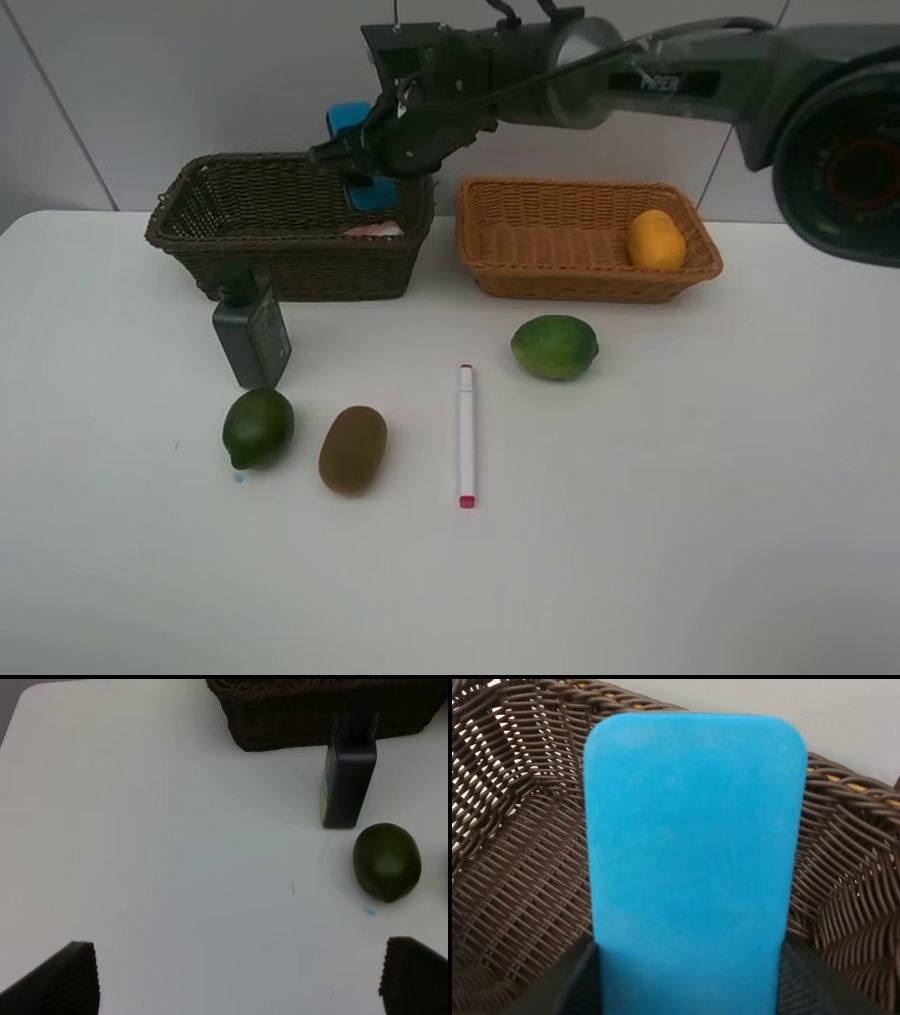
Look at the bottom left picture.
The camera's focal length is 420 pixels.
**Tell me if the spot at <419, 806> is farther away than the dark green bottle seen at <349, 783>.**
Yes.

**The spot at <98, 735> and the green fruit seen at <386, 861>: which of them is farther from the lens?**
The spot at <98, 735>.

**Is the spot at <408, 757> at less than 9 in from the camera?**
No.

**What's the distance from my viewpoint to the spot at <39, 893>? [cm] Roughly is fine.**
~42 cm.

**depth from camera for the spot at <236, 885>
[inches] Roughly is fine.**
~16 in.

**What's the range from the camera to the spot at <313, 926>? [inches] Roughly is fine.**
~15 in.

